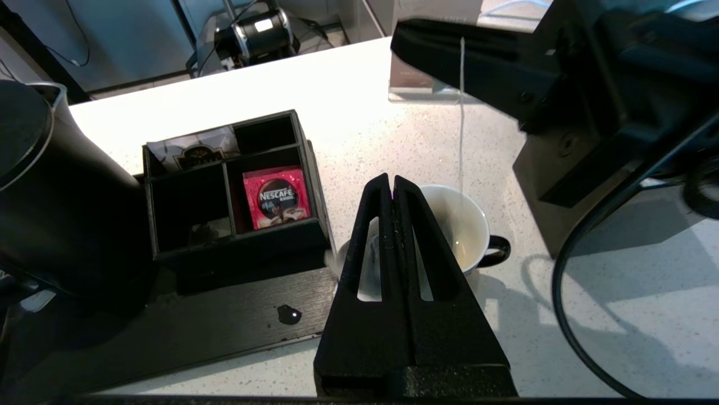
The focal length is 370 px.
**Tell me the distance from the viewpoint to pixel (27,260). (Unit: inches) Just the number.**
12.5

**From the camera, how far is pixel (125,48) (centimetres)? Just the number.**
151.5

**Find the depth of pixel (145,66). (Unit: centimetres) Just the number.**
161.8

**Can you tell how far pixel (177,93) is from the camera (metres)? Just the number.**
0.542

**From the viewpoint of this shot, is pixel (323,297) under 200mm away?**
Nope.

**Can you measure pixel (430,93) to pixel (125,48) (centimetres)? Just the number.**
155.7

